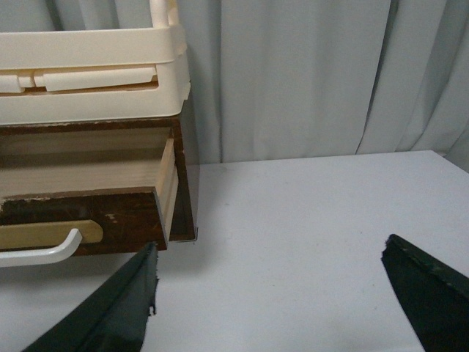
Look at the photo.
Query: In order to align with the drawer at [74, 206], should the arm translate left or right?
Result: Left
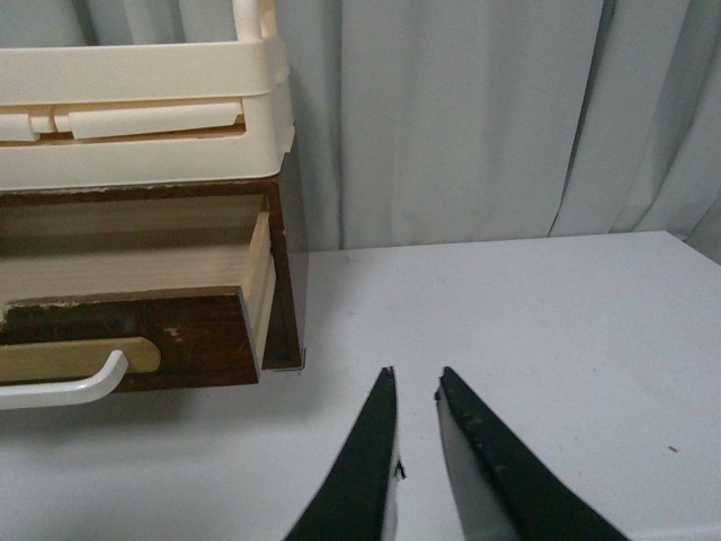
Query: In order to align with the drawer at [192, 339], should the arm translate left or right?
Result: Left
